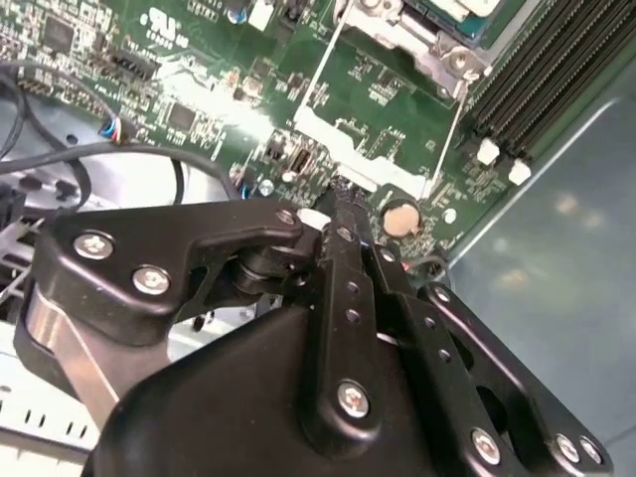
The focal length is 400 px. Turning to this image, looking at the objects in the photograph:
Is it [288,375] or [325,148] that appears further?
[325,148]

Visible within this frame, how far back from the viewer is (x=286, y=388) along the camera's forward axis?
6.7cm

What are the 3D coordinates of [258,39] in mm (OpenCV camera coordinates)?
(-25, -85, 168)

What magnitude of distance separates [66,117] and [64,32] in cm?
4.6

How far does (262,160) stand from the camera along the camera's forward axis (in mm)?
200

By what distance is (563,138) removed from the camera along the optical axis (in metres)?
0.188

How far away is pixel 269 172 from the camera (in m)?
0.203

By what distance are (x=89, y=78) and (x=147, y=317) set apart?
0.160 m

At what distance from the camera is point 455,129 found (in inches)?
7.48

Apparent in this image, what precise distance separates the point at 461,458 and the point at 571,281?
0.192 m

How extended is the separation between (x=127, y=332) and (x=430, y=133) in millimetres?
167

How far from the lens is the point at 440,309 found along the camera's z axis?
113 millimetres

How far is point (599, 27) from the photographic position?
0.538ft

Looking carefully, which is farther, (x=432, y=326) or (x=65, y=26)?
(x=65, y=26)

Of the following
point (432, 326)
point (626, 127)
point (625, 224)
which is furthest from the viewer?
point (625, 224)

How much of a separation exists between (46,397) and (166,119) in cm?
13.8

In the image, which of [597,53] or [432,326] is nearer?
[432,326]

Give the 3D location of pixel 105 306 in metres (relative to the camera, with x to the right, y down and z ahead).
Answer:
(-0.034, 0.011, 0.064)

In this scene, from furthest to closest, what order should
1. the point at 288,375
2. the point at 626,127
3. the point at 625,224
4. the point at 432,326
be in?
the point at 625,224, the point at 626,127, the point at 432,326, the point at 288,375

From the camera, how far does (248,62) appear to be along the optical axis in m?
0.174

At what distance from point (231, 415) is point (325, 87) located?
0.155m

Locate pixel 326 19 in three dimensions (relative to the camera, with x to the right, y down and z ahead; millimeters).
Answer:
(4, -91, 164)

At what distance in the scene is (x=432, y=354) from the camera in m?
0.084
